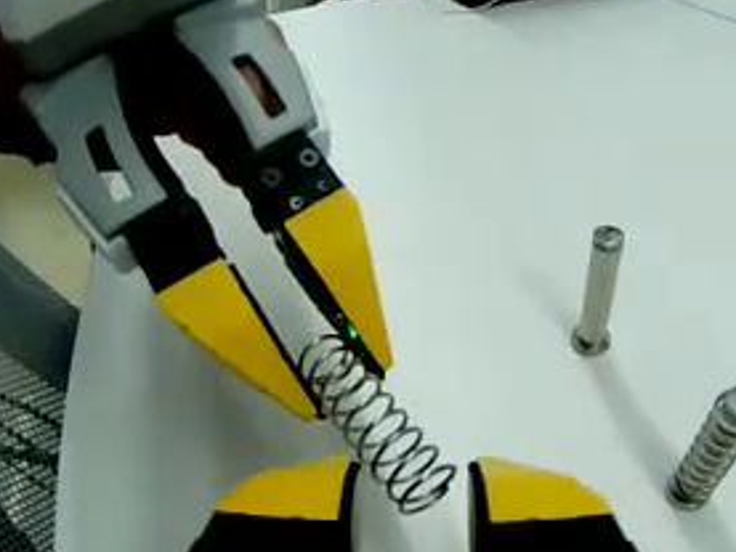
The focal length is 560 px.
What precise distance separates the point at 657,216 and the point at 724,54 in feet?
0.94

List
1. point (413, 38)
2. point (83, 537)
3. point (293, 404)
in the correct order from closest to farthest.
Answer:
point (293, 404) → point (83, 537) → point (413, 38)

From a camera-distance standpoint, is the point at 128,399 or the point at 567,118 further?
the point at 567,118

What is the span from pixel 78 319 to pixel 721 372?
0.31m

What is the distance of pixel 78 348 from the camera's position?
256 millimetres

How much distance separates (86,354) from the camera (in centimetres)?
25.2

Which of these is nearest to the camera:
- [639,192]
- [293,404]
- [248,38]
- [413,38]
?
[293,404]

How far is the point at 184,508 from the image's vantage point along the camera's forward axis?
0.618 ft

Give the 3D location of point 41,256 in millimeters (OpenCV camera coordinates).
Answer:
(-1169, -34, 1761)

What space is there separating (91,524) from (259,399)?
0.09 m

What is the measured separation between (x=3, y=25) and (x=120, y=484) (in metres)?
0.17

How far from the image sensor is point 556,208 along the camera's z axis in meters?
0.29

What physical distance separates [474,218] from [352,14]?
42.3 centimetres

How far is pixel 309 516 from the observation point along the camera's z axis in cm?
8.3

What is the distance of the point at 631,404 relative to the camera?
0.633 ft

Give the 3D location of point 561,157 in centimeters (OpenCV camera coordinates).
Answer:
(11.8, -7.0, 32.0)

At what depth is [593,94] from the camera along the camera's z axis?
0.38m

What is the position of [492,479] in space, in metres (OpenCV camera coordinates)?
(0.023, 0.040, 0.102)

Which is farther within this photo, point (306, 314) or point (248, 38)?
point (306, 314)

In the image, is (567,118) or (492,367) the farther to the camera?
(567,118)

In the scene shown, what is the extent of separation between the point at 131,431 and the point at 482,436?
142mm

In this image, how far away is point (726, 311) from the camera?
214 millimetres

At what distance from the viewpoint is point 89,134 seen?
0.472 ft
